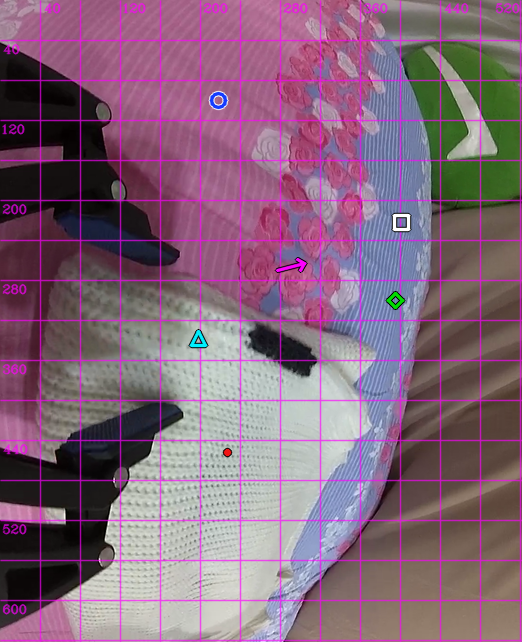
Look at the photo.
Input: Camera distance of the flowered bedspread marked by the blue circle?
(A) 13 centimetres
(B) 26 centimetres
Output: (A)
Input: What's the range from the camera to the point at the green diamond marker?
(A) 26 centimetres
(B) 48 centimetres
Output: (A)
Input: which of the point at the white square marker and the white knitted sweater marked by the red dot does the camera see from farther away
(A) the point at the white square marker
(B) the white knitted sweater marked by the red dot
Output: (A)
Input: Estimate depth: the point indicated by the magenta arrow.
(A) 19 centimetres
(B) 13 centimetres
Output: (A)
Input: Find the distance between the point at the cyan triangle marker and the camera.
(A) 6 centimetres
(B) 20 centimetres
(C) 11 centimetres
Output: (C)
